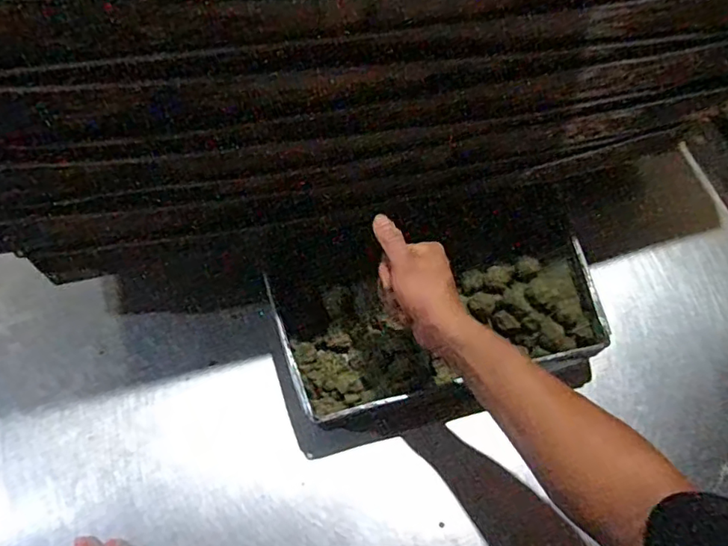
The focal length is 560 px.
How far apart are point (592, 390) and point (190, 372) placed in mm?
484

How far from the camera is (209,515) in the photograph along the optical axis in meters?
0.605

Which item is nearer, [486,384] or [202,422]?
[486,384]

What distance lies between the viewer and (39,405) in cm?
65.3

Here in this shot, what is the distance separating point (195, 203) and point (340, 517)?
0.372 m

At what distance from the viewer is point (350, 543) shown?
59.0 centimetres

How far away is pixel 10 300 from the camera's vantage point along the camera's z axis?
723mm

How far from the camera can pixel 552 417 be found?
1.503ft

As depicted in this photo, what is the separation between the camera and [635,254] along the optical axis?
73.5cm

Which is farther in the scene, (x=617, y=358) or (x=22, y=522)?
(x=617, y=358)

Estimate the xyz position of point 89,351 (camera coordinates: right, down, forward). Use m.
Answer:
(-0.322, 0.096, 0.691)

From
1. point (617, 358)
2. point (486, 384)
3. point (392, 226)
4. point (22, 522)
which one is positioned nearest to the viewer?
point (486, 384)

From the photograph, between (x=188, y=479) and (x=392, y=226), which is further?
(x=188, y=479)

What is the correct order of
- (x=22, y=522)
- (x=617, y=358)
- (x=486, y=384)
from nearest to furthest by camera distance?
(x=486, y=384) < (x=22, y=522) < (x=617, y=358)

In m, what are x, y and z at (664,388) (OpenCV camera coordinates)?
(0.378, 0.146, 0.668)

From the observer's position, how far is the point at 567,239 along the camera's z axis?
0.668 m

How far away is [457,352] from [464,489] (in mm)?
203

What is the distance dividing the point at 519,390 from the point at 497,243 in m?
0.242

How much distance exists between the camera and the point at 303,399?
23.09 inches

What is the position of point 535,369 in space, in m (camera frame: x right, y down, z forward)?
(0.152, 0.086, 0.478)

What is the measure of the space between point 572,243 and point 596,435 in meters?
0.285

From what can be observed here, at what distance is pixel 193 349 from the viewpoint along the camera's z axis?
689 millimetres

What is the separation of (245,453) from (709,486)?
0.541 meters
